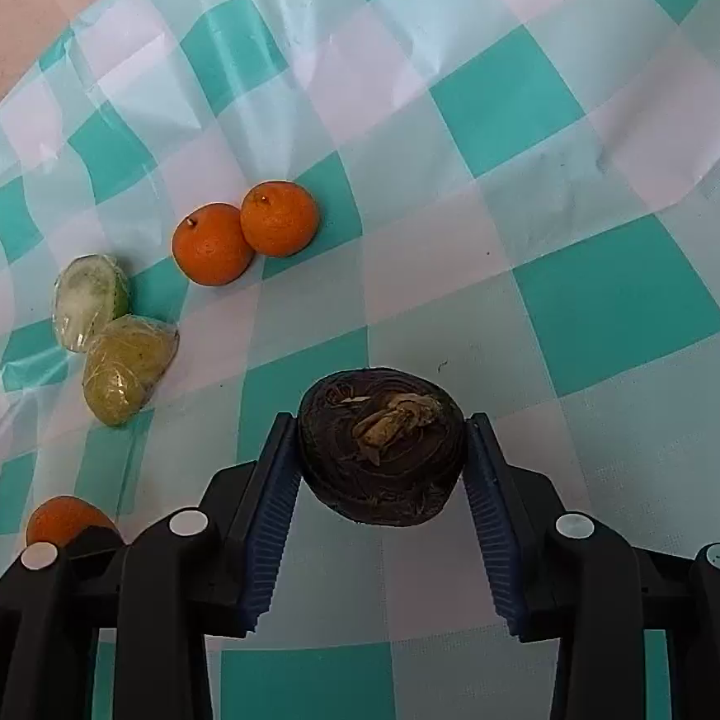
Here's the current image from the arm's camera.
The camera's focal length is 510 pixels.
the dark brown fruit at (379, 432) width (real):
38 mm
